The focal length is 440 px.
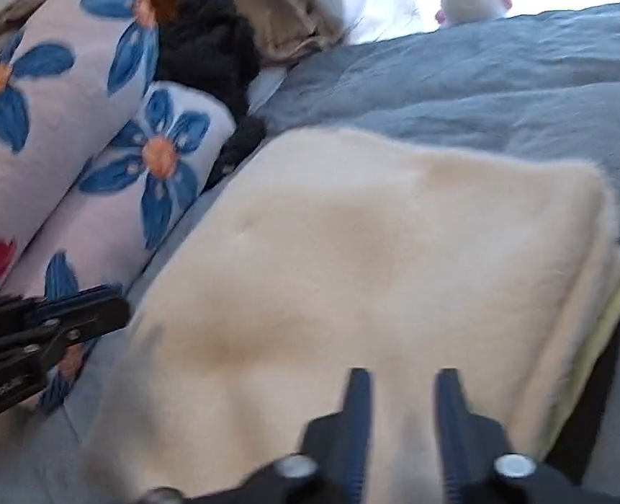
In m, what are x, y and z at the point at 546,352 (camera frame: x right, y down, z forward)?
(0.089, 0.038, 0.147)

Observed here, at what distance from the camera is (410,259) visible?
0.23 m

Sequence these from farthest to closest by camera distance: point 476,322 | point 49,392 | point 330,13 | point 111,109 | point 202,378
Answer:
point 330,13 → point 111,109 → point 49,392 → point 202,378 → point 476,322

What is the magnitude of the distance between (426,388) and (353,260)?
93mm

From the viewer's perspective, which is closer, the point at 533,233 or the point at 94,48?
the point at 533,233

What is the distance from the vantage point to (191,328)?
25.7cm

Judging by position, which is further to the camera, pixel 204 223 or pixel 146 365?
pixel 204 223

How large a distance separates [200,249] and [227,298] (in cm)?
5.4

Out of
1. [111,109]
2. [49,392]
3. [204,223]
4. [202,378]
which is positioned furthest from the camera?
[111,109]

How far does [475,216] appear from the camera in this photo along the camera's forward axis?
0.22m

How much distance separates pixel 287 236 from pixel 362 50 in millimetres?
799

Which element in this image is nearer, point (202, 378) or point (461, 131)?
point (202, 378)

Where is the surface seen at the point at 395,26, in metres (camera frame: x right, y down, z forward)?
(0.183, -0.545, 0.951)

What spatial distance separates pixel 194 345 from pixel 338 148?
18.0 cm

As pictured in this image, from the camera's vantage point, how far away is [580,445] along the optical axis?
0.17 m

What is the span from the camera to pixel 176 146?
671 millimetres

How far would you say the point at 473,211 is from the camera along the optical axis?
0.22 meters

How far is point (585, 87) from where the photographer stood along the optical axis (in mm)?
401

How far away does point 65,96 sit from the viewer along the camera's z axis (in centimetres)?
50.2

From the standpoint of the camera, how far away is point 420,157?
0.29 metres

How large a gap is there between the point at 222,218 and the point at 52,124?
14.47 inches

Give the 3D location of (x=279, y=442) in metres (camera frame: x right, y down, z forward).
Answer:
(-0.017, 0.086, 0.189)
